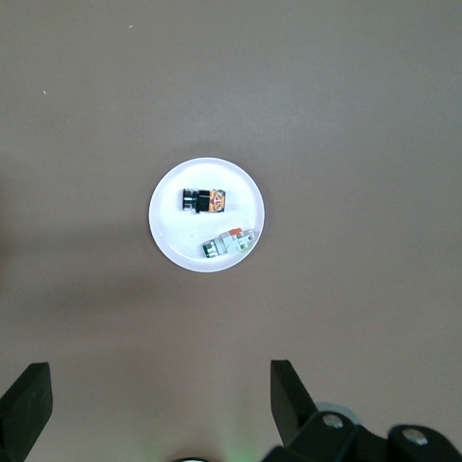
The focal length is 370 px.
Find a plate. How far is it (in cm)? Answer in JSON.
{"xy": [179, 230], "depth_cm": 61.8}
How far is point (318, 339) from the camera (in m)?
0.653
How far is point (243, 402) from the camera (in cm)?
67.5
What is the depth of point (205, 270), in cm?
61.5
